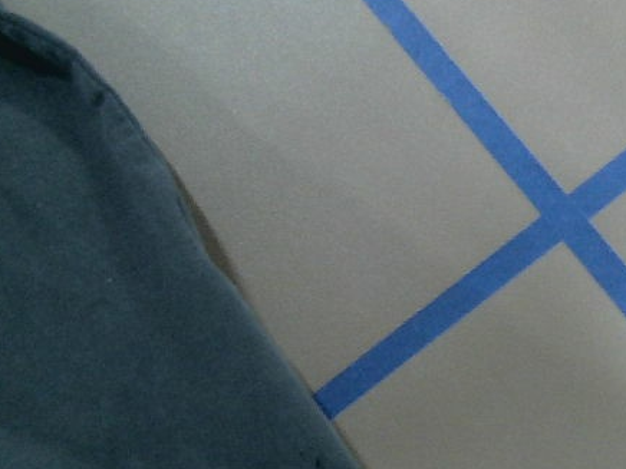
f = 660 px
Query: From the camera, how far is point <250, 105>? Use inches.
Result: 9 inches.
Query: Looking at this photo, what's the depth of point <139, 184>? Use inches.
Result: 9 inches.
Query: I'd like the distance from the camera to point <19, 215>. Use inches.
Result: 9 inches.
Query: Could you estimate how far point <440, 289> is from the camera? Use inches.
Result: 8 inches.
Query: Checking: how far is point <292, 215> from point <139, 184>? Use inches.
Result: 2 inches.
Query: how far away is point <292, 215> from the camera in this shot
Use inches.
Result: 9 inches.
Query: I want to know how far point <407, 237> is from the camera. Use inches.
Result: 8 inches.
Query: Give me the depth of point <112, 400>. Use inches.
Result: 9 inches.
